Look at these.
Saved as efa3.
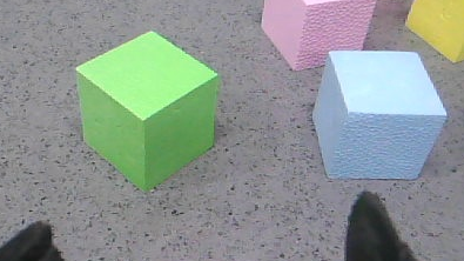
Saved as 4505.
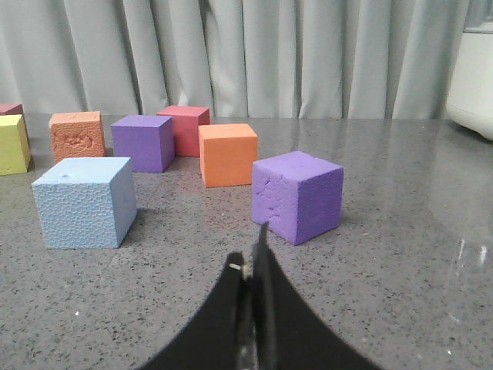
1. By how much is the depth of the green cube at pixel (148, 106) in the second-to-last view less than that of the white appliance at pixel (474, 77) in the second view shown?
275mm
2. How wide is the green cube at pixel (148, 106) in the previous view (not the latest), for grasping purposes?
92mm
